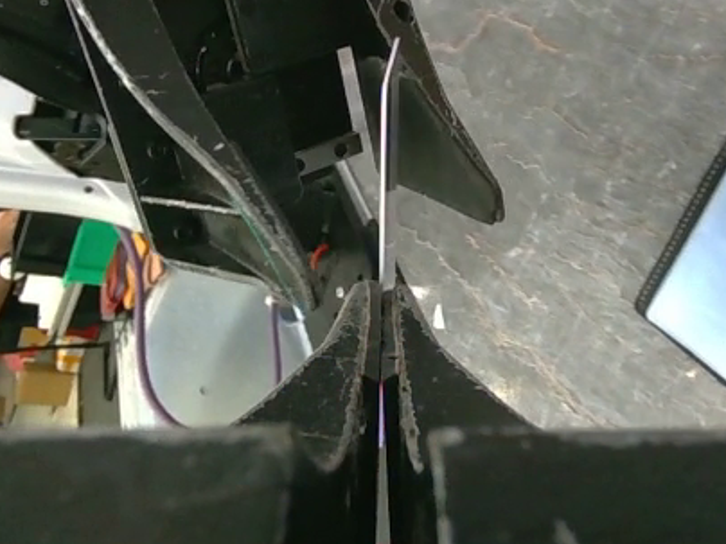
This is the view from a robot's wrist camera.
Estimate how far from the lens the spot at pixel (426,390) is.
=> 9.0cm.
Can you tell if the spot at pixel (148,280) is more than 200cm away from the camera? Return a boolean.
=> False
Which one is more distant from the lens: the spot at pixel (283,133) or the spot at pixel (112,259)?
=> The spot at pixel (112,259).
Which object, the spot at pixel (602,313) or the spot at pixel (353,110), has more distance to the camera?
=> The spot at pixel (602,313).
How far is the spot at pixel (610,65) from where the picture was taken?
=> 35.9cm.
Distance between the spot at pixel (610,65) and the spot at pixel (426,390) please
=> 32.1cm.
